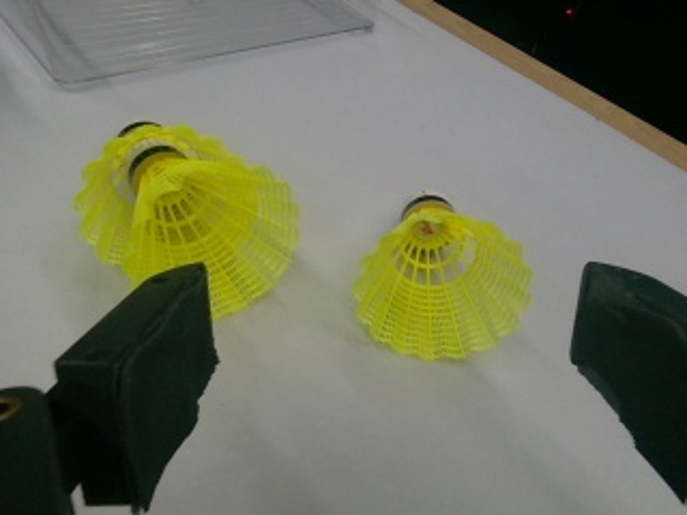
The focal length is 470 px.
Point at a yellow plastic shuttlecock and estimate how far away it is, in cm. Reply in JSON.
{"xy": [179, 207], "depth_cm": 19.7}
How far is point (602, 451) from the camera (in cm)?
17.5
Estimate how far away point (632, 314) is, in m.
0.08
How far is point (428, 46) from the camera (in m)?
0.39
